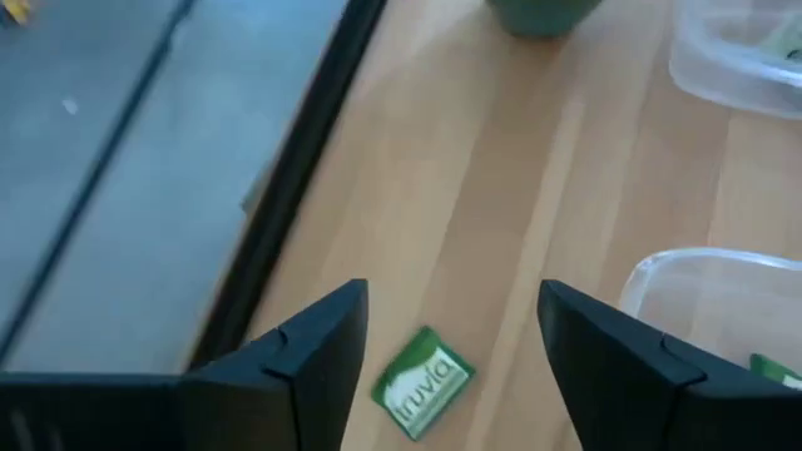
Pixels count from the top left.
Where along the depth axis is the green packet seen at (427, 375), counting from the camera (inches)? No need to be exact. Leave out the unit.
9
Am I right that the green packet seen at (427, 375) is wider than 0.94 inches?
yep
